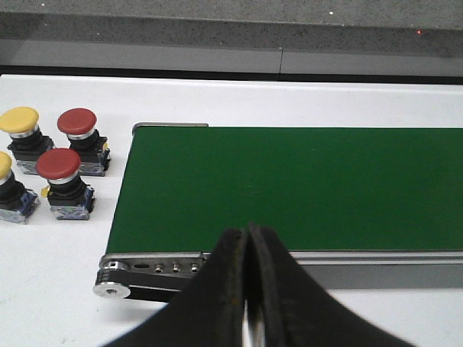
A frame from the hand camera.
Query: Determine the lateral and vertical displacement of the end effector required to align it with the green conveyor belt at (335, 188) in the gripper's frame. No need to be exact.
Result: 9 cm right, then 7 cm down
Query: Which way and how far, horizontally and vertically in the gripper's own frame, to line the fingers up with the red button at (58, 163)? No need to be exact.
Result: 17 cm left, then 5 cm down
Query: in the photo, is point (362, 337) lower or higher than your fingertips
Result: lower
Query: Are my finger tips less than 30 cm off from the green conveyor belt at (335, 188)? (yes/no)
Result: yes
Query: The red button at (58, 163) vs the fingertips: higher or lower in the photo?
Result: higher
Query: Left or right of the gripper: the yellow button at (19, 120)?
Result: left
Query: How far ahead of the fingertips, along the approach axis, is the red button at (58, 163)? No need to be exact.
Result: ~23 cm
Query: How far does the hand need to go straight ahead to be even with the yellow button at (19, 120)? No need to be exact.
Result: ~28 cm
